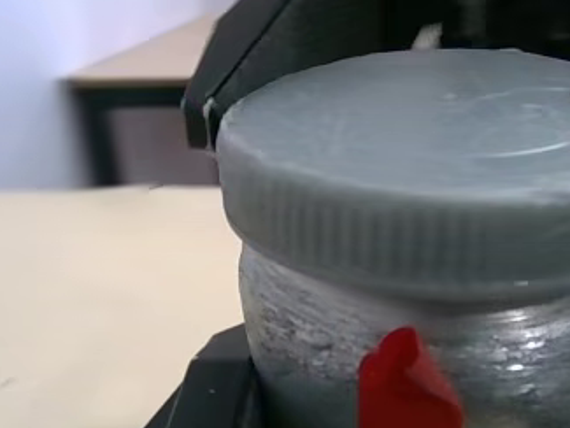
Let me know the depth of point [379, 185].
Depth: 0.06 m.
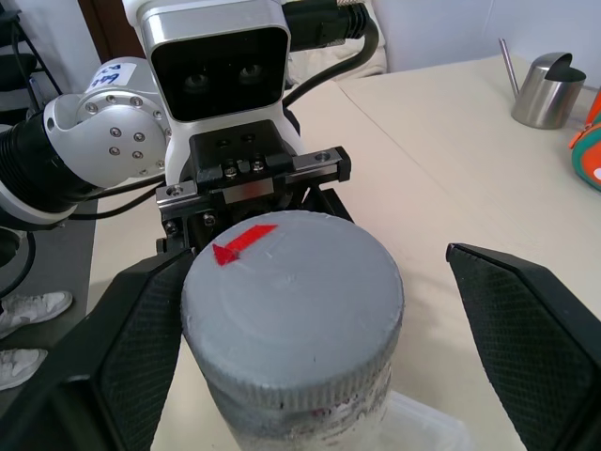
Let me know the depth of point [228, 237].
Depth: 0.09 m.
